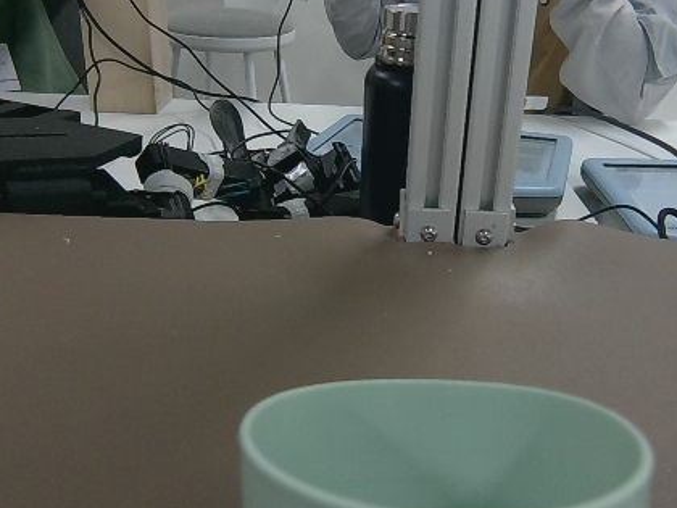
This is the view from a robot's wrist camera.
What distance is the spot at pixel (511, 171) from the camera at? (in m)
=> approximately 0.429 m
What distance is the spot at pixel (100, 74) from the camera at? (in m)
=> approximately 1.060 m
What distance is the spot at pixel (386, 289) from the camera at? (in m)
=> approximately 0.407 m
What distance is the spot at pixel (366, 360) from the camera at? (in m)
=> approximately 0.348 m
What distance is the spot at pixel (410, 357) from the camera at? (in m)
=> approximately 0.351 m
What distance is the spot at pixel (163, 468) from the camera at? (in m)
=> approximately 0.284 m
